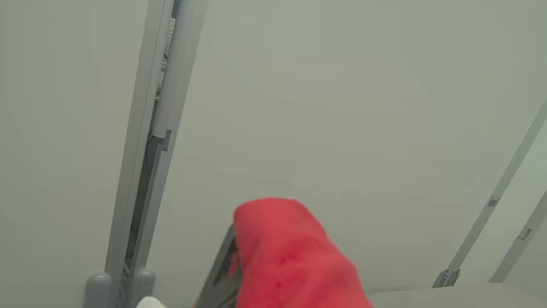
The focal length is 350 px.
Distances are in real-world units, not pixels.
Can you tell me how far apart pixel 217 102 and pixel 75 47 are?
0.229 metres

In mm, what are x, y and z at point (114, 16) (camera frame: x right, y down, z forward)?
(-214, -184, 457)

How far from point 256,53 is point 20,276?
0.537 meters

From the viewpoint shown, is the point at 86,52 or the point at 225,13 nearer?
the point at 86,52

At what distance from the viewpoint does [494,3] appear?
0.864 m

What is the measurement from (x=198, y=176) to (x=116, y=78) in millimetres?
228

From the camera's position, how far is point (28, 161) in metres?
0.466

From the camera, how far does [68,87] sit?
458mm

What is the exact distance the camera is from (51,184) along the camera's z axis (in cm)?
49.6

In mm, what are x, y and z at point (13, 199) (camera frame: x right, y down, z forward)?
(-380, 66, 474)

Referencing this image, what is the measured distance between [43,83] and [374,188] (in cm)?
78.1

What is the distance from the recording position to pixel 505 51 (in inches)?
35.52

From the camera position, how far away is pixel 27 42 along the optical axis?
412mm

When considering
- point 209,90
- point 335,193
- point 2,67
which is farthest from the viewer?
point 335,193

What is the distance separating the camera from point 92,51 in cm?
45.9

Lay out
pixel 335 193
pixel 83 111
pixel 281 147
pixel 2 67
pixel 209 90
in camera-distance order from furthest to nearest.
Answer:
pixel 335 193 → pixel 281 147 → pixel 209 90 → pixel 83 111 → pixel 2 67

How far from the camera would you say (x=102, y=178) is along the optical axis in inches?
21.14

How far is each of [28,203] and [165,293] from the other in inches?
13.39

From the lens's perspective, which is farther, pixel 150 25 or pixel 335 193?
pixel 335 193

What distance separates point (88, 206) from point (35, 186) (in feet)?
0.278

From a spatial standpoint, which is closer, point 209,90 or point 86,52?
point 86,52

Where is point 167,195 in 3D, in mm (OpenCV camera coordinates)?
(-194, 74, 616)

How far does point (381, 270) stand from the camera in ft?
3.464
